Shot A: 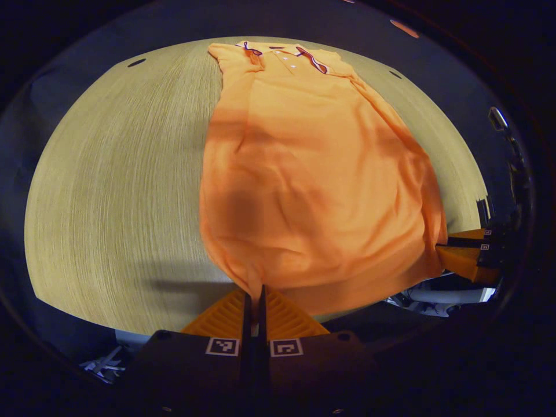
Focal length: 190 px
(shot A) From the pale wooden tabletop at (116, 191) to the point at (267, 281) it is 177 mm.
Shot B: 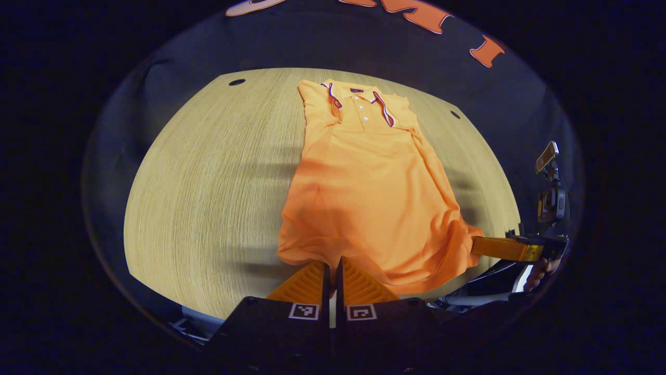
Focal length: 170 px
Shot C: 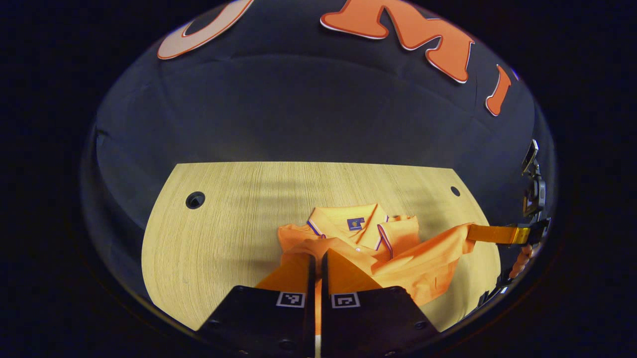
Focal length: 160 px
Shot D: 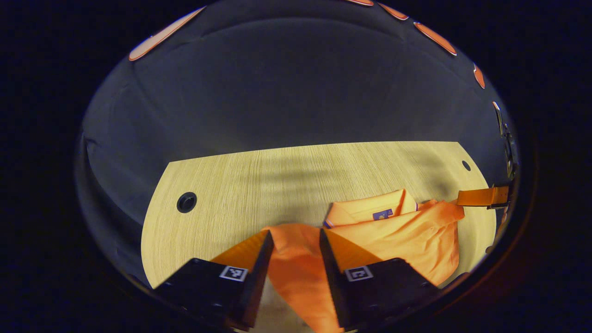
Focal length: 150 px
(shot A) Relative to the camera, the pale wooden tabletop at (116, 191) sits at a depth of 133 mm.
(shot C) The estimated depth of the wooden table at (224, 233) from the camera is 271 mm.
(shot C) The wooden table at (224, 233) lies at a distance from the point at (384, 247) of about 333 mm.
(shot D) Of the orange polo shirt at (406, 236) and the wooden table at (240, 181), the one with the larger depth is the wooden table.
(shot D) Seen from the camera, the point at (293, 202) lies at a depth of 258 mm.
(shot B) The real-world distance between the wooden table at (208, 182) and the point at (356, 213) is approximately 222 mm.
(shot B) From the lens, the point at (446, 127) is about 396 mm away.
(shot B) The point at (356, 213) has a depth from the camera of 209 mm.
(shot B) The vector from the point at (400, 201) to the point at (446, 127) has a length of 390 mm.
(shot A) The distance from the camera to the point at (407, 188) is 185 mm.
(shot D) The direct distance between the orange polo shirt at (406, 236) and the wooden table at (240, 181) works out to 345 mm.
